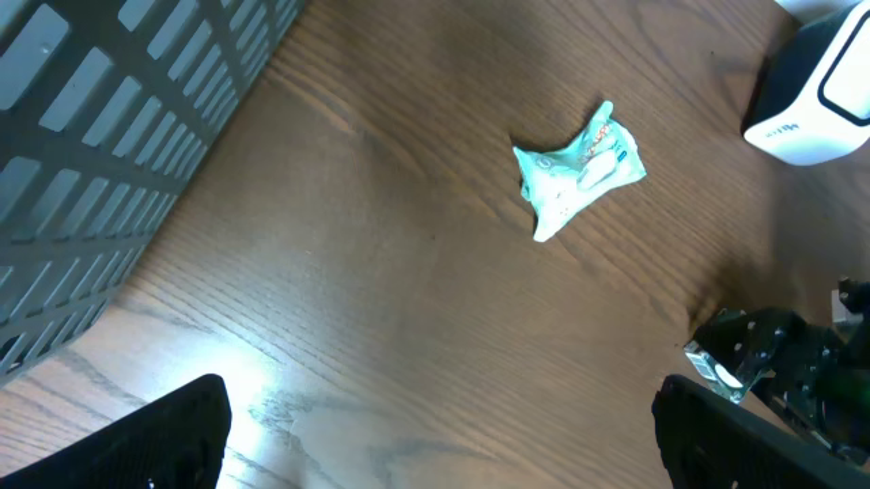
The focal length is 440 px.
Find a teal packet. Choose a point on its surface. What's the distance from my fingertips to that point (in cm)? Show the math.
Where the fingertips would meet: pixel (433, 402), depth ≈ 9.5 cm
Teal packet: pixel (572, 174), depth ≈ 36.1 cm
Ahead = object depth - fingertip depth = 36.1 - 9.5 = 26.6 cm
Right of the fingertips ≈ 11.1 cm
Down from the fingertips ≈ -9.2 cm
Straight-line distance = sqrt(ahead^2 + right^2 + down^2) = sqrt(26.6^2 + 11.1^2 + (-9.2)^2) = 30.3 cm
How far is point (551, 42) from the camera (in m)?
0.39
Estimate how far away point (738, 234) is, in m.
0.44
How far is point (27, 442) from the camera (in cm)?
30.1
